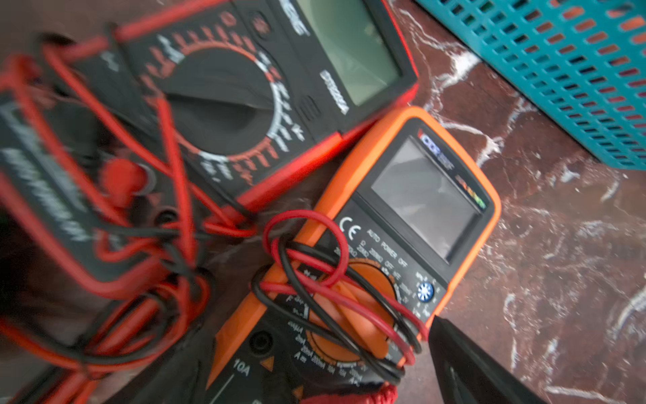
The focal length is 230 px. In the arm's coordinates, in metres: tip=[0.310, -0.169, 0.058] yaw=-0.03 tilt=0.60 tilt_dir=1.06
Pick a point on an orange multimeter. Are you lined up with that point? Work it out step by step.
Orange multimeter: at (402, 223)
Going straight down, the gripper lands at: (322, 328)
Error right in the image ≈ 0.041 m
Error up in the image ≈ 0.040 m
Image right, in the arm's axes = (cos(yaw), sin(yaw)) = (cos(-0.03), sin(-0.03)) = (1.000, -0.030)
Image up, in the arm's axes = (-sin(yaw), cos(yaw)) = (0.030, 1.000)
Move = error right × image right + error up × image up = 0.041 × (1.000, -0.030) + 0.040 × (0.030, 1.000) = (0.042, 0.039) m
New position = tip + move = (0.310, -0.169) + (0.042, 0.039) = (0.352, -0.130) m
Distance to move = √(0.042² + 0.039²) = 0.057 m
Lined up (within 0.02 m)? 0.057 ≥ 0.02, so no
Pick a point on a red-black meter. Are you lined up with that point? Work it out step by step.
Red-black meter: at (265, 87)
Going straight down, the gripper lands at: (322, 328)
Error right in the image ≈ -0.024 m
Error up in the image ≈ 0.098 m
Image right, in the arm's axes = (cos(yaw), sin(yaw)) = (cos(-0.03), sin(-0.03)) = (1.000, -0.030)
Image up, in the arm's axes = (-sin(yaw), cos(yaw)) = (0.030, 1.000)
Move = error right × image right + error up × image up = -0.024 × (1.000, -0.030) + 0.098 × (0.030, 1.000) = (-0.021, 0.099) m
New position = tip + move = (0.310, -0.169) + (-0.021, 0.099) = (0.289, -0.070) m
Distance to move = √((-0.021)² + 0.099²) = 0.101 m
Lined up (within 0.02 m)? 0.101 ≥ 0.02, so no
